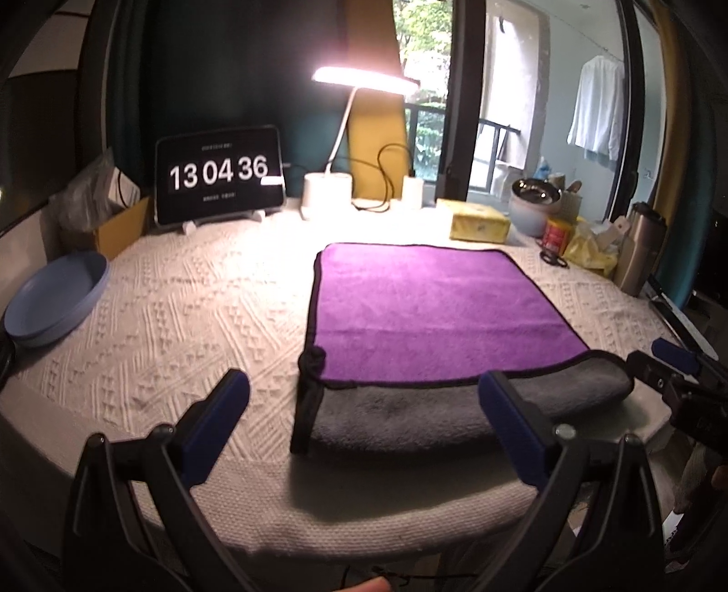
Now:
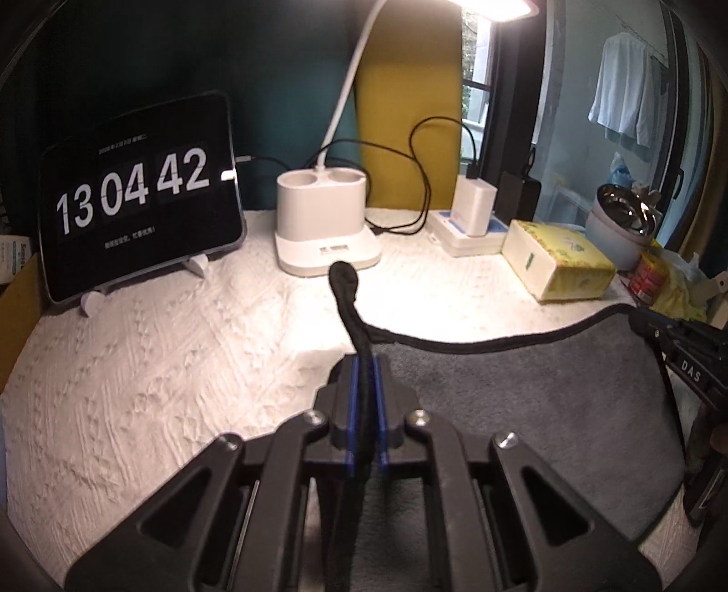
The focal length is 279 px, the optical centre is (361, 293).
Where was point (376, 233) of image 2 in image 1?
[358, 209]
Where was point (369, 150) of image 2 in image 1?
[355, 163]
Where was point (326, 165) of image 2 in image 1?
[331, 171]
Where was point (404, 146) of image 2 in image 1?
[375, 161]
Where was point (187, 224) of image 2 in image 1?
[253, 194]
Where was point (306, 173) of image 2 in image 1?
[320, 175]
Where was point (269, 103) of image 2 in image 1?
[301, 135]
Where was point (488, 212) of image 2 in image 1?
[420, 195]
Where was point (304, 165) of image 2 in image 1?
[318, 170]
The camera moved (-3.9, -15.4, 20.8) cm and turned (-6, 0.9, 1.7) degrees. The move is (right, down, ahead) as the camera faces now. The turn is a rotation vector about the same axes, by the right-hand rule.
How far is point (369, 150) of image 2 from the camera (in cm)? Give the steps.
Match in image 1: (355, 163)
Lens distortion: too large to triangulate
Depth ≈ 28.9 cm
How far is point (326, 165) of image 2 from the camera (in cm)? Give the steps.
Match in image 1: (331, 171)
Lens distortion: too large to triangulate
Depth ≈ 27.6 cm
